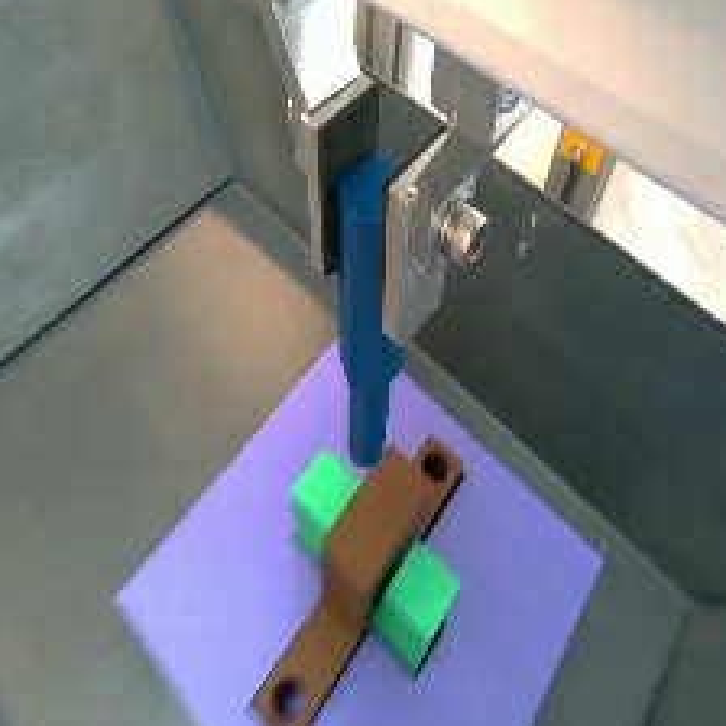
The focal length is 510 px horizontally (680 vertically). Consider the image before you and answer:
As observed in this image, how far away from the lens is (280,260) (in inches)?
20.64

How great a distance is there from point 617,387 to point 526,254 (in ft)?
0.326

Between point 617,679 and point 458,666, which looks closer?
point 458,666

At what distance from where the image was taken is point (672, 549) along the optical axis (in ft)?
1.267

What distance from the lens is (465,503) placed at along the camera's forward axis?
357 mm

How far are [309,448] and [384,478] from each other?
0.349 feet

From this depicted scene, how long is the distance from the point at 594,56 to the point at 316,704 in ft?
0.948

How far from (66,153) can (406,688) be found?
1.528 feet

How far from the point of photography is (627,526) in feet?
1.324

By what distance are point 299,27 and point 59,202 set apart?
0.448m

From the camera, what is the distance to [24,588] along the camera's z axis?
1.191 feet

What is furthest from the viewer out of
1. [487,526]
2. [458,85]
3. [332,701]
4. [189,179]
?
[189,179]

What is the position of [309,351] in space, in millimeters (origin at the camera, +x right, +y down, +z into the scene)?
(-50, -8, 475)

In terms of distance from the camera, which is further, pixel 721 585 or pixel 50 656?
pixel 721 585

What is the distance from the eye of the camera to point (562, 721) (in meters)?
0.347

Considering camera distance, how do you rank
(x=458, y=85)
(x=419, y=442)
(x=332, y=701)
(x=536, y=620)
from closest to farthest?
(x=458, y=85)
(x=332, y=701)
(x=536, y=620)
(x=419, y=442)

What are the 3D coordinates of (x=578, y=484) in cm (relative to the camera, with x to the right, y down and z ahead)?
(17.8, 7.6, 42.0)

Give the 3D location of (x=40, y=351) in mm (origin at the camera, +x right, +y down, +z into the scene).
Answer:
(-300, -8, 457)

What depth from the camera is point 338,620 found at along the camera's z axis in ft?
1.000

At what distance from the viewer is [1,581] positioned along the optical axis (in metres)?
0.364

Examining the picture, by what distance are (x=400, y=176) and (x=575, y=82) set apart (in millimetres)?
55

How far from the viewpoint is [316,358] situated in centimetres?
47.2

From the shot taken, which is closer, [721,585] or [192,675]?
[192,675]
